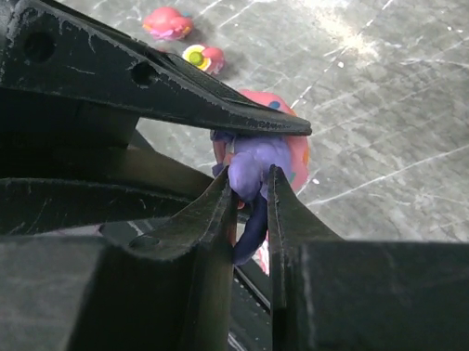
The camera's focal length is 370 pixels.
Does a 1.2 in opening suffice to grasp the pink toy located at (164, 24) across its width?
nope

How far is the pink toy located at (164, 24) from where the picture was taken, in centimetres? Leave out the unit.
44

